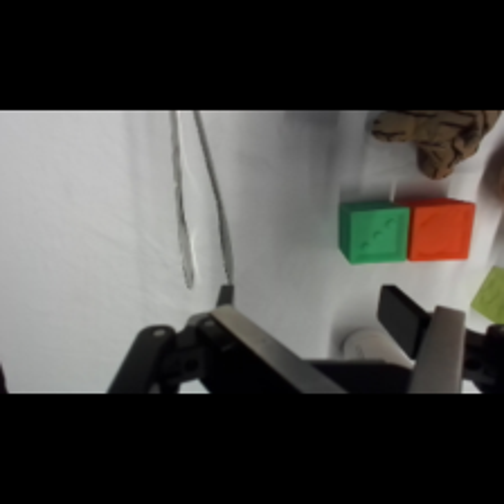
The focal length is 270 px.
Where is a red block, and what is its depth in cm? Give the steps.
Position in the image: (442, 228)
Edge pixels: (410, 229), (471, 229)
Size in the image = 471 − 410 = 61 px
Physical size ≈ 5.6 cm
Distance from the camera = focal length × physical size ÷ size in the image = 270 × 5.6 ÷ 61 = 24.8 cm
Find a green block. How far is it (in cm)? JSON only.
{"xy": [374, 230], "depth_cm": 26.4}
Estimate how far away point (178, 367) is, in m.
0.10
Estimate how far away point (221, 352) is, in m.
0.10
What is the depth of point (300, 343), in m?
0.37
